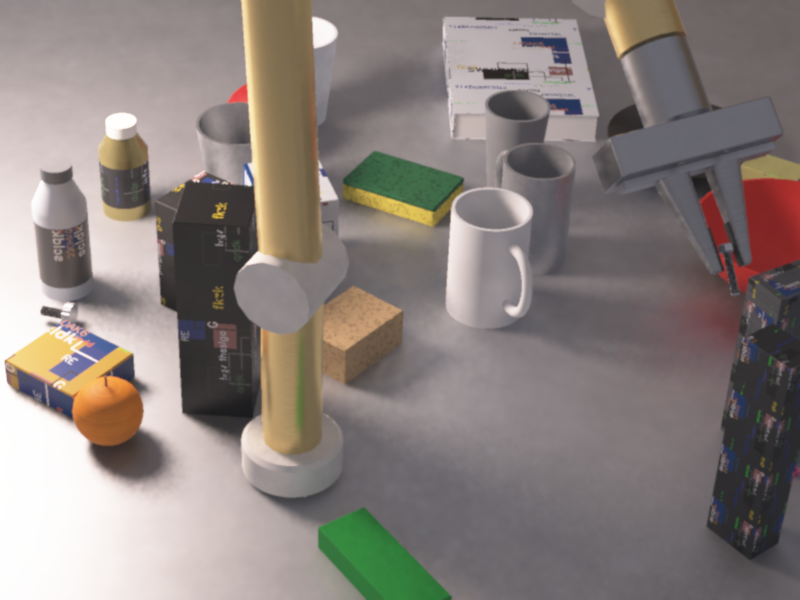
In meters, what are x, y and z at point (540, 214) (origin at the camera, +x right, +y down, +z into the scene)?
(0.137, -0.083, 1.657)

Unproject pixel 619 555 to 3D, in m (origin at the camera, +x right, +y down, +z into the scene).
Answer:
(0.178, 0.207, 1.378)

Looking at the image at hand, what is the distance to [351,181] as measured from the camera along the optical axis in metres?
1.783

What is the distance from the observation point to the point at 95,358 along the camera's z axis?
4.979 feet

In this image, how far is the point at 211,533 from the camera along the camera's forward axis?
138.2 cm

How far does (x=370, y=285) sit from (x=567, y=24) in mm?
568

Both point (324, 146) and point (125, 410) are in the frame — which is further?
point (324, 146)

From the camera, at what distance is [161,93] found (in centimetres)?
197.1

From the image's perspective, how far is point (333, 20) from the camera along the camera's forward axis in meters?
2.139

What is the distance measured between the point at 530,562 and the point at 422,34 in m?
0.927

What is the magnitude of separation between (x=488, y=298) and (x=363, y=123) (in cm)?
40.5

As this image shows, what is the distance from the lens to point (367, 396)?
153.2 centimetres

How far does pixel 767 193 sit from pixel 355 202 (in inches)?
16.82

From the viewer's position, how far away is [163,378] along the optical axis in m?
1.543

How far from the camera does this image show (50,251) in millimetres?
1601

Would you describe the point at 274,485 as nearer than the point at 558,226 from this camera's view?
Yes

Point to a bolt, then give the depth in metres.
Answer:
[729, 266], 1.163 metres

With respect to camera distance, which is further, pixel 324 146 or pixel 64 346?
pixel 324 146
